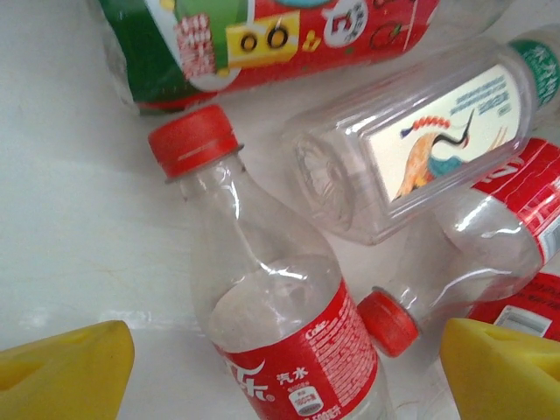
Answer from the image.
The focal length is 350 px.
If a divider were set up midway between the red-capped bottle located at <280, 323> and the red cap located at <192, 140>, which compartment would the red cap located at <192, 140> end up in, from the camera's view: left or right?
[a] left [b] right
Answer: [a]
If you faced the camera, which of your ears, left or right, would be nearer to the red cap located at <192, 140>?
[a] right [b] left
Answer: [a]
